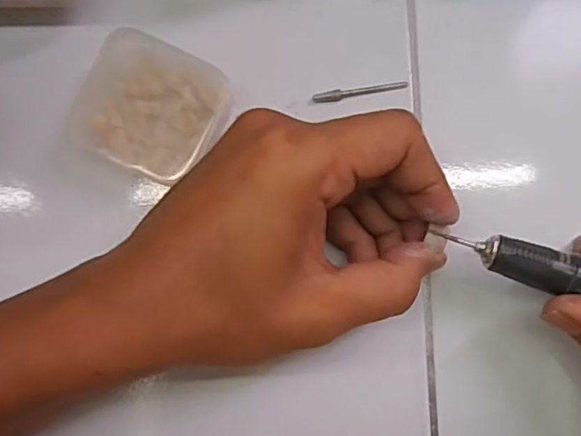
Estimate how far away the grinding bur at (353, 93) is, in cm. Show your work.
Opposite edges: (311, 99), (407, 87)
Actual span ≈ 4.5 cm
Span in the image = sqrt((407 - 311)^2 + (99 - 87)^2) = 97 px
Focal length ≈ 550 px
Distance from the camera = focal length * actual span / span in the image = 550 * 4.5 / 97 = 25.5 cm
